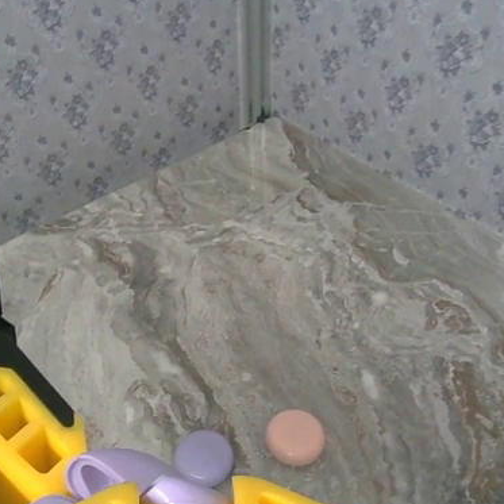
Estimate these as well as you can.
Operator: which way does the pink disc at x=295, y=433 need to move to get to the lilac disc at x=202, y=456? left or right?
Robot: left
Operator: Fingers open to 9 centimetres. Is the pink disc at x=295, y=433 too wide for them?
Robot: no
